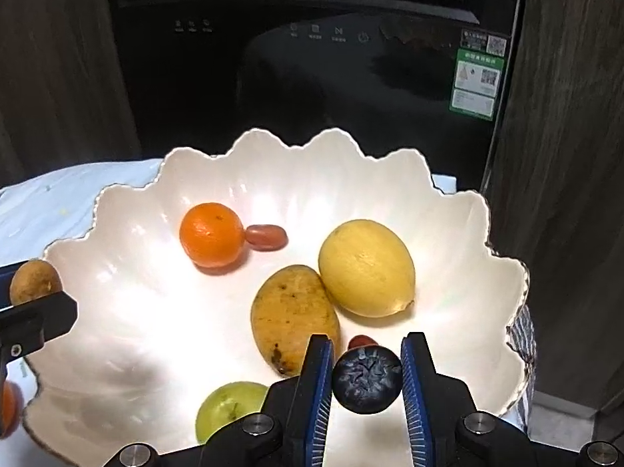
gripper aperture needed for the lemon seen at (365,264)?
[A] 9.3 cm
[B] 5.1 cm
[B]
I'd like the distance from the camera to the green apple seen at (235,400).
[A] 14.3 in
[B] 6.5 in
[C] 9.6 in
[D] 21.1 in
[B]
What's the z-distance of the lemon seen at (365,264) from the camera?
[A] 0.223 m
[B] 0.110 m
[A]
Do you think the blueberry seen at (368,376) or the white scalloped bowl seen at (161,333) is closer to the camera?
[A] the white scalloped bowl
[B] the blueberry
[B]
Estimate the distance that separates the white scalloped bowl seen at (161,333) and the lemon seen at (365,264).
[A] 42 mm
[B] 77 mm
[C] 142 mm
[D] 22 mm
[C]
